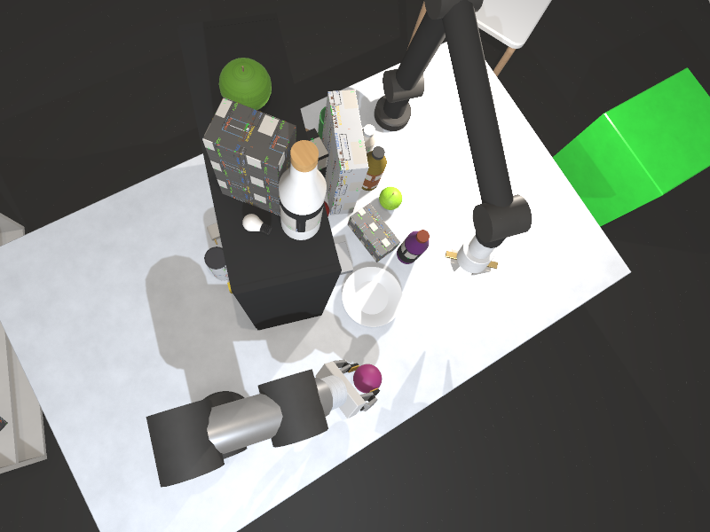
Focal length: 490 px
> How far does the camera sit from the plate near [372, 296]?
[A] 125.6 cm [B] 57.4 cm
A
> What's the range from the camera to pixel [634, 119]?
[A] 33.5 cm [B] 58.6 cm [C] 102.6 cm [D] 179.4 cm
D
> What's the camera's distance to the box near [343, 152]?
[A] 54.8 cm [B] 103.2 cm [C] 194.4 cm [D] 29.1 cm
B
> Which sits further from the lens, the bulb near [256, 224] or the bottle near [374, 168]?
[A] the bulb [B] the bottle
B
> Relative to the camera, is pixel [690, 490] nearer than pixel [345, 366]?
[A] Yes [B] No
B
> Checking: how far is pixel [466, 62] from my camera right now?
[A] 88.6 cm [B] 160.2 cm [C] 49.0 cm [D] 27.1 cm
A
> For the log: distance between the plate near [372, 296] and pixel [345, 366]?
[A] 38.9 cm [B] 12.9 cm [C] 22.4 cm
C
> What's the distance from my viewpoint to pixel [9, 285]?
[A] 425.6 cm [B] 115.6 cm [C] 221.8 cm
B
